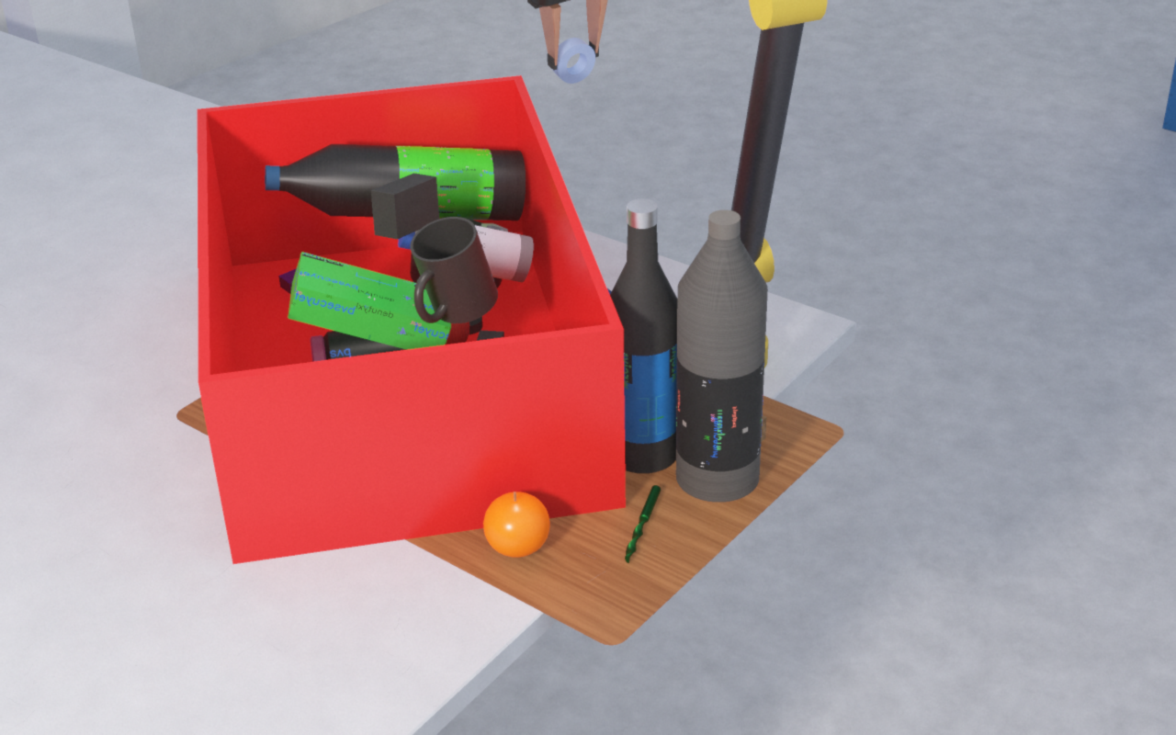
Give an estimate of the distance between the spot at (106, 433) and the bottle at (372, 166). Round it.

44 centimetres

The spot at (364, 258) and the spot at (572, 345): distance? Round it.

63 centimetres

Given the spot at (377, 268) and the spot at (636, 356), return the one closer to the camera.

the spot at (636, 356)

